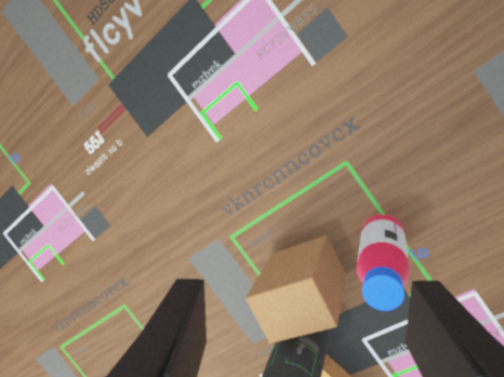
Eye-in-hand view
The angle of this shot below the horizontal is 63°.
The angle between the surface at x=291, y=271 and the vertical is 0°.
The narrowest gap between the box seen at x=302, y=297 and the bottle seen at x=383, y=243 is 34 mm.
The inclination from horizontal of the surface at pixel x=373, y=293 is 0°.
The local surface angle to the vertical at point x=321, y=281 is 0°.
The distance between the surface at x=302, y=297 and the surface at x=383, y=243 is 84 mm.
